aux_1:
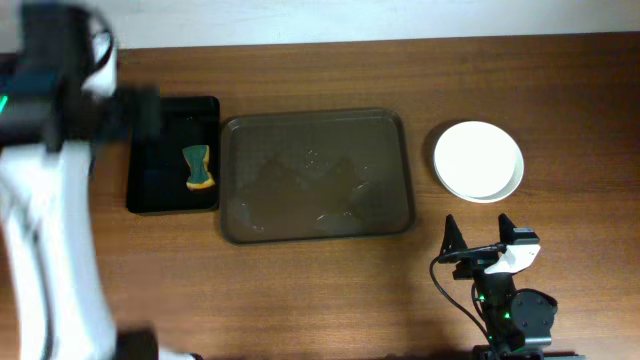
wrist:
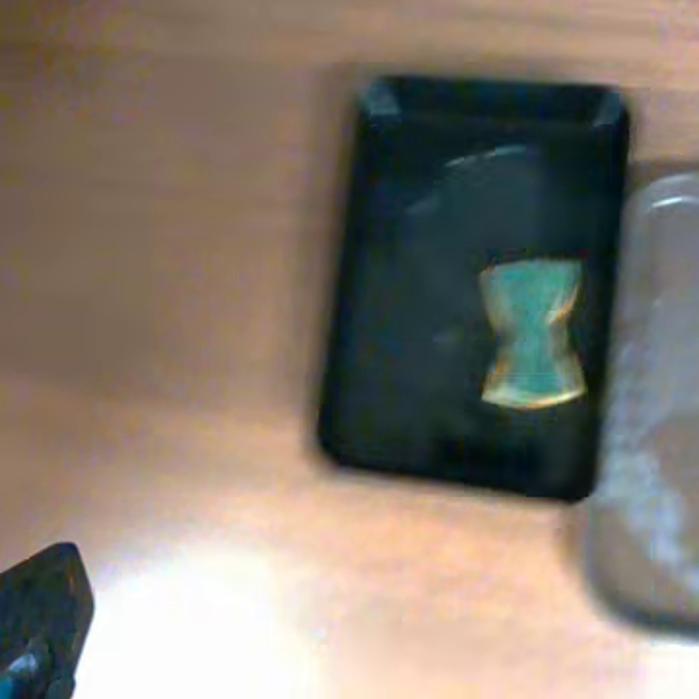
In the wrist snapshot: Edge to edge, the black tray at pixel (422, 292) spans nineteen centimetres.
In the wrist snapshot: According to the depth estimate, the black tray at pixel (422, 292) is forty-five centimetres from the camera.
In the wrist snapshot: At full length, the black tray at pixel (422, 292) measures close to twenty-seven centimetres.
